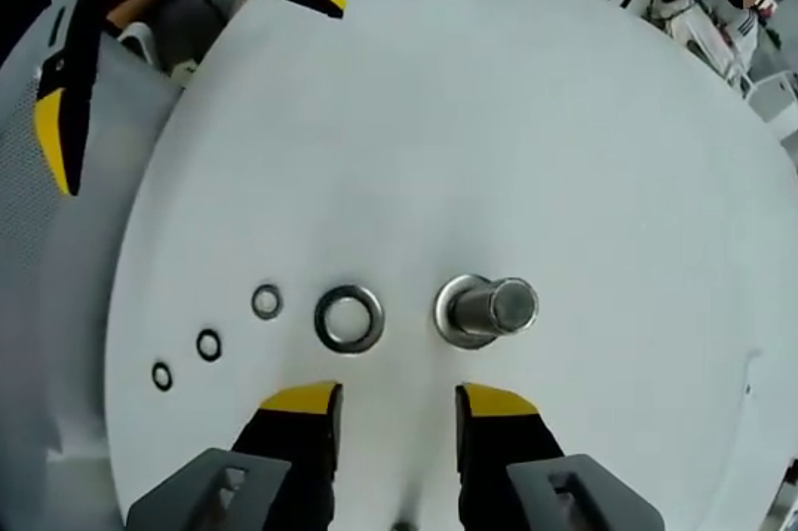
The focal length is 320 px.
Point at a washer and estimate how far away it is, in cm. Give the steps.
Position in the image: (353, 292)
Opposite edges: (315, 319), (383, 319)
Apparent span = 383 - 315 = 68 px
Actual span ≈ 3.4 cm
Depth = focal length * actual span / apparent span = 320 * 3.4 / 68 = 16.0 cm
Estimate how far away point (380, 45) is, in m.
0.198
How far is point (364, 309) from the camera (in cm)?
15.5
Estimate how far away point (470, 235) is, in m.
0.164
